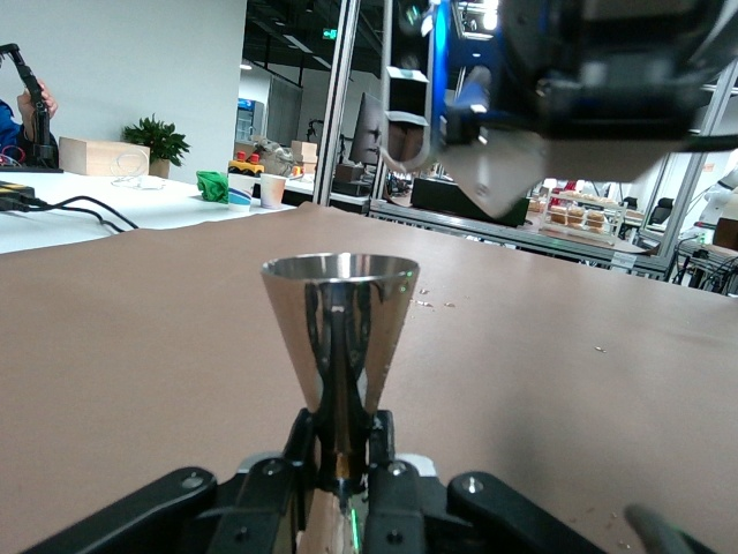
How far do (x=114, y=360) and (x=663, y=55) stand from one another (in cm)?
36.8

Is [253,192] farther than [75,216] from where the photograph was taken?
Yes

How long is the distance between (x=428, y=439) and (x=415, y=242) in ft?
2.511

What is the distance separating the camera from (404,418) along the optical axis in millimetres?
324

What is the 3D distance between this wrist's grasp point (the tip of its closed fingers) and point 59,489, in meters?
0.150

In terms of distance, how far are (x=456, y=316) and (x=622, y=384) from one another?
0.199 m

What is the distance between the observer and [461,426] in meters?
0.325

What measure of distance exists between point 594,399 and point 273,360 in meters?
0.291

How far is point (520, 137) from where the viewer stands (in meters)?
0.177

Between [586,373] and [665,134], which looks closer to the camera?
[665,134]

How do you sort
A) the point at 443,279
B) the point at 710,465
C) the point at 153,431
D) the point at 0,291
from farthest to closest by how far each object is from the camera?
the point at 443,279, the point at 0,291, the point at 710,465, the point at 153,431

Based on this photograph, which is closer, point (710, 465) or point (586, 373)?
point (710, 465)

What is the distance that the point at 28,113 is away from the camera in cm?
114.4

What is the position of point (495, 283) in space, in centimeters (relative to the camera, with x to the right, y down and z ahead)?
(21.7, 0.3, 79.1)

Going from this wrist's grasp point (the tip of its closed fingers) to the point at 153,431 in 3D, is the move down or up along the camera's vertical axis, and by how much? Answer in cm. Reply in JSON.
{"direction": "down", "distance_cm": 2.5}

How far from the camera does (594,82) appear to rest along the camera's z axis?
0.569 ft

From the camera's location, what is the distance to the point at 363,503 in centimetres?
13.4

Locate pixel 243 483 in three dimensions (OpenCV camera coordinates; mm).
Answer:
(-33, 52, 114)

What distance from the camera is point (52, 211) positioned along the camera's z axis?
0.757 m

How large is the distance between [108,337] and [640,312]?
80.3 centimetres

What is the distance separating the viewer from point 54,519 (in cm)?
19.5

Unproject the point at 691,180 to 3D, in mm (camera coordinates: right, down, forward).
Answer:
(1162, -369, 1614)

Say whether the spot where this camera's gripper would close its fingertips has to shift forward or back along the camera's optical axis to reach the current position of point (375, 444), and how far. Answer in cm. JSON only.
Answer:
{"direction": "back", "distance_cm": 2.9}

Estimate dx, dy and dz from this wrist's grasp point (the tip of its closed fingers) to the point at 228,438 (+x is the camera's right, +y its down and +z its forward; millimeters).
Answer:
(-76, 32, 104)

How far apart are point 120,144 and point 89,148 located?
120mm

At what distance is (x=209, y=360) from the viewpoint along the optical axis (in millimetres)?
353

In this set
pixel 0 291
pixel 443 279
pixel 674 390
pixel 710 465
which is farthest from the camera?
pixel 443 279
